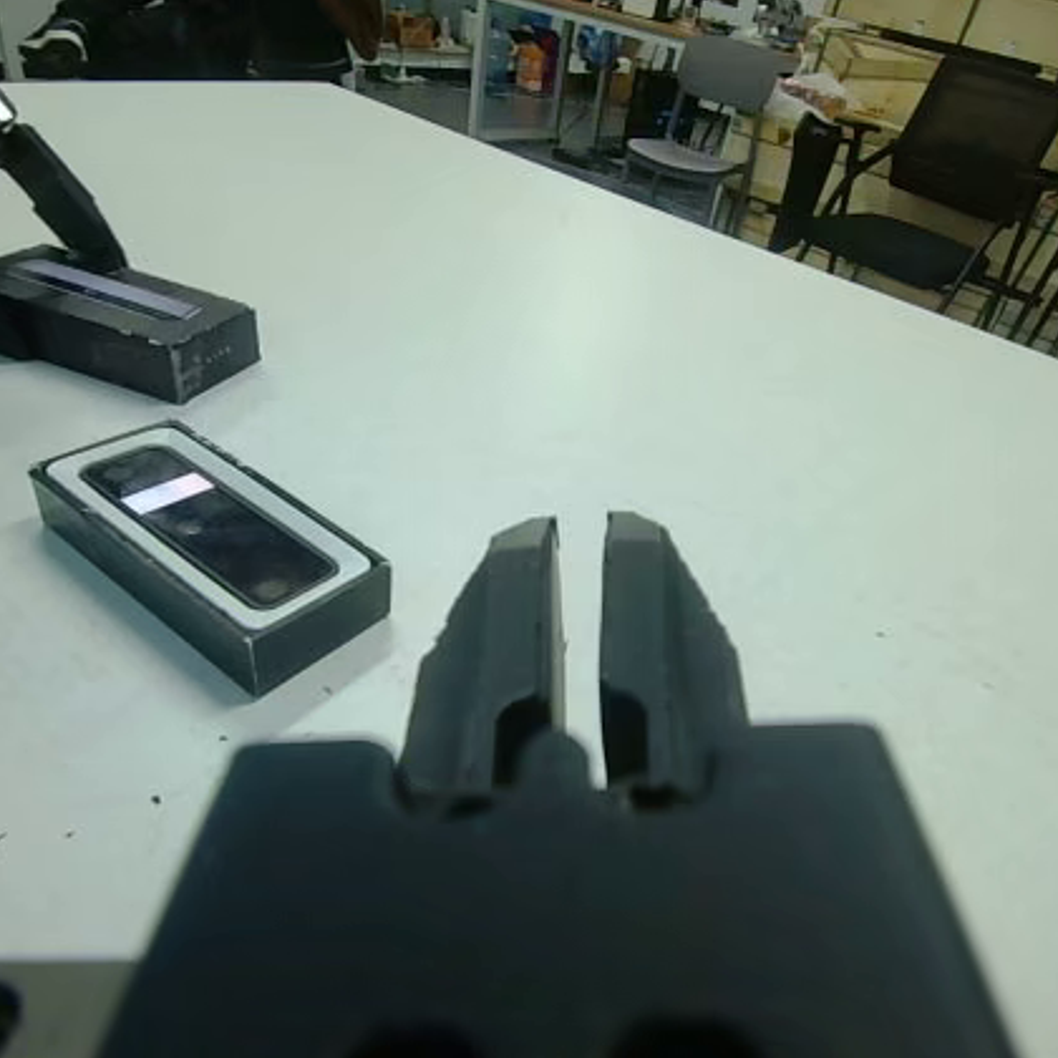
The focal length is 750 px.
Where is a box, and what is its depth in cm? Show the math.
Position in the image: (129, 527)
Edge pixels: (153, 610), (263, 476)
Size in pixels = sqrt((263 - 153)**2 + (610 - 476)**2) = 173 px
Real size ~ 5.3 cm
Distance from the camera = focal length * real size / size in pixels = 750 * 5.3 / 173 = 23.0 cm
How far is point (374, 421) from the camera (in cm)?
32.2
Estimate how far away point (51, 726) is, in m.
0.184
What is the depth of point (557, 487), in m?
0.308
